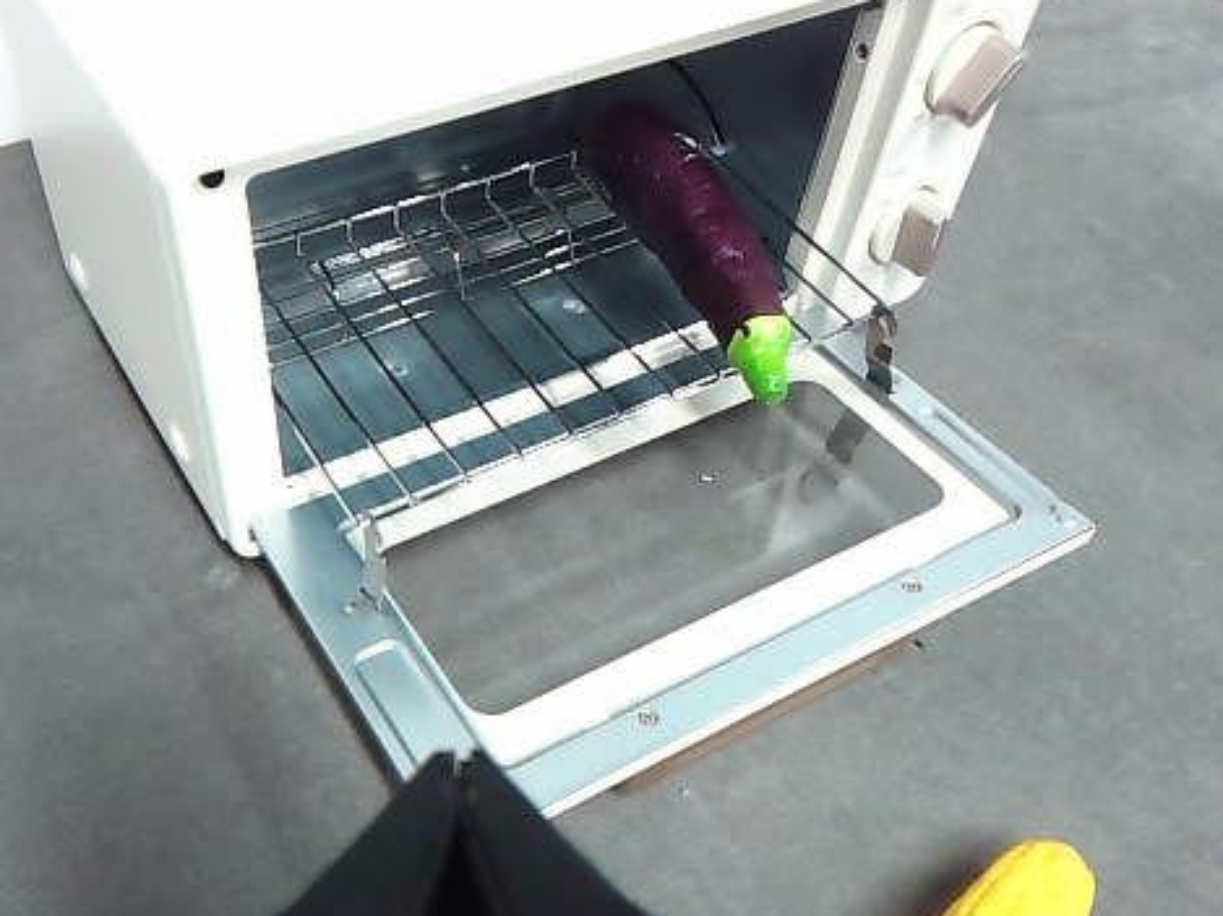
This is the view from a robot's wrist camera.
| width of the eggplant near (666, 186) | 3.5 centimeters. |
